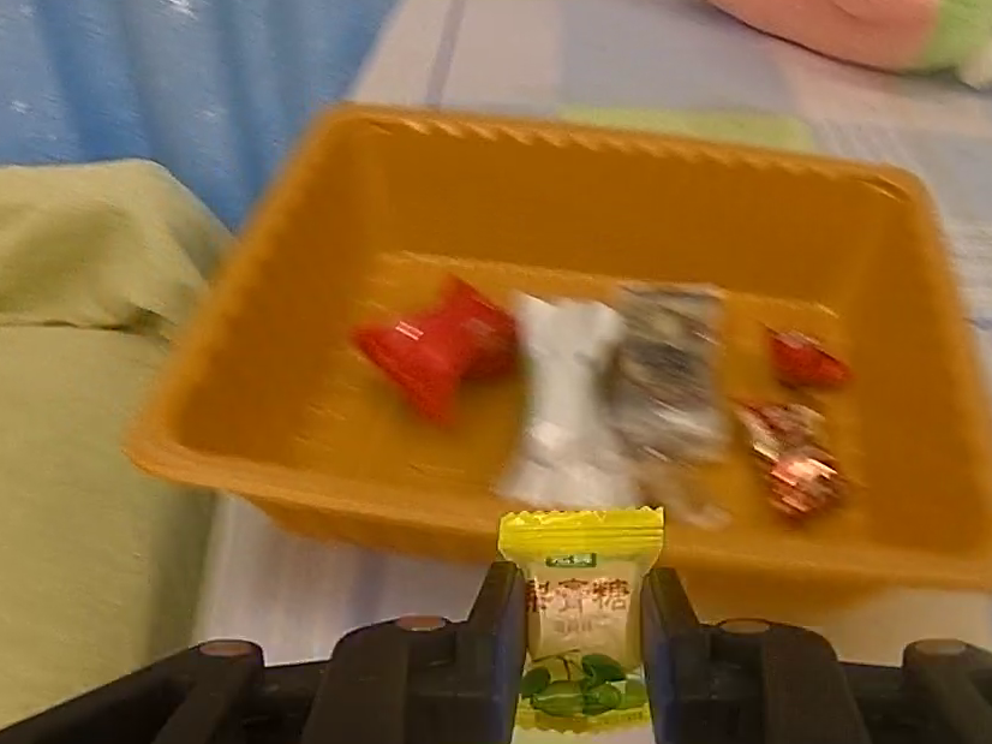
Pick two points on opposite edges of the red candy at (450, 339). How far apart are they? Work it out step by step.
True size ≈ 5.2 cm
Edges: (392, 383), (496, 305)
Size in pixels = √((496 − 392)² + (383 − 305)²) = 130 px
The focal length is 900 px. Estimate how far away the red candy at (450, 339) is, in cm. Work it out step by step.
Depth = focal length × true size / size in pixels = 900 × 5.2 / 130 = 36.0 cm
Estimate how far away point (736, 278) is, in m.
0.41
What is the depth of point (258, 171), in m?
0.91
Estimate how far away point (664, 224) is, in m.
0.40
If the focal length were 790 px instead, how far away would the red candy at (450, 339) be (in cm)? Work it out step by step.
Depth = focal length × true size / size in pixels = 790 × 5.2 / 130 = 31.6 cm
